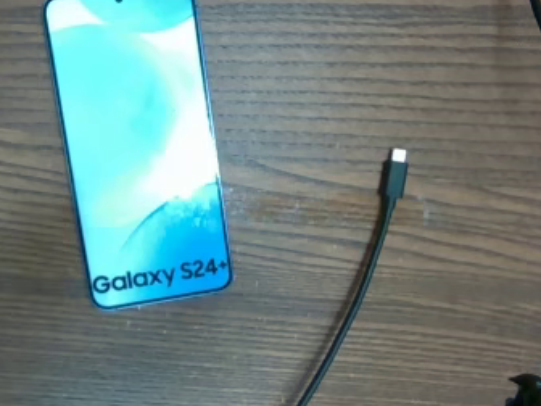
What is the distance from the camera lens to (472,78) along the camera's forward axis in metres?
0.314

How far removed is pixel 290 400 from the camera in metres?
0.295

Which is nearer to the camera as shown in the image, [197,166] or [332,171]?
[197,166]

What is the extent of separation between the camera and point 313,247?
0.965ft

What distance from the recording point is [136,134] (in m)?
0.260

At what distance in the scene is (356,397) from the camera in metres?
0.305

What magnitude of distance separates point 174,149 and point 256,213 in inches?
2.23

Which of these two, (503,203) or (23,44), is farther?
(503,203)

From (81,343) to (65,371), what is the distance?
17 millimetres

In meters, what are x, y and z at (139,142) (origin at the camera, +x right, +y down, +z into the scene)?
(-0.066, -0.030, 0.260)

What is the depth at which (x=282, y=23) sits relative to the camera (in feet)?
0.935

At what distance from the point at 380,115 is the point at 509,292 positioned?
5.28 inches

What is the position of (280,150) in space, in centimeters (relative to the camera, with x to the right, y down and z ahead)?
(0.5, -2.8, 28.8)

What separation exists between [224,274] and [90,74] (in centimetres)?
12.1

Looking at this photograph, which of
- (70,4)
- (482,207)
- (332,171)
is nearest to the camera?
(70,4)

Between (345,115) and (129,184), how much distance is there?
0.404 ft

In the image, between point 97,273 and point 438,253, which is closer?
point 97,273

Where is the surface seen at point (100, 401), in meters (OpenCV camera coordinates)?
(-0.092, 0.107, 0.269)

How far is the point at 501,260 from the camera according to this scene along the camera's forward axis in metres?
0.324

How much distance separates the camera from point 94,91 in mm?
254

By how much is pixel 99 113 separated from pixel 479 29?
8.52 inches

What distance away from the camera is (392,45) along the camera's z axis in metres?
0.301

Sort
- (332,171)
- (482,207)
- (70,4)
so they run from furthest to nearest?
(482,207) > (332,171) > (70,4)
